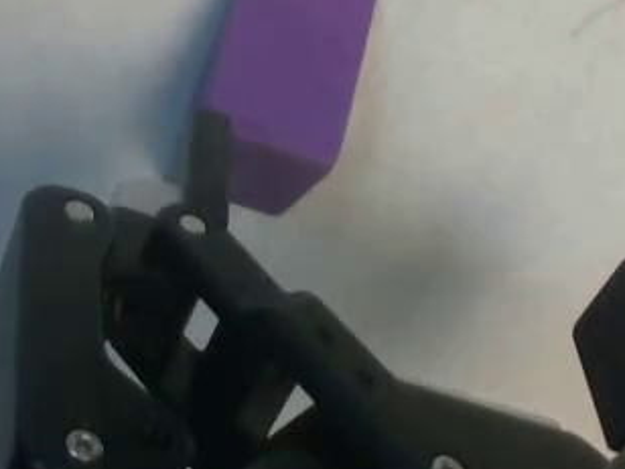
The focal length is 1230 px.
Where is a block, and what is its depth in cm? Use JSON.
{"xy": [291, 45], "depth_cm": 25.0}
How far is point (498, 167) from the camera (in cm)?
28.4
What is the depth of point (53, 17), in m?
0.26
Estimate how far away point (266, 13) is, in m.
0.25
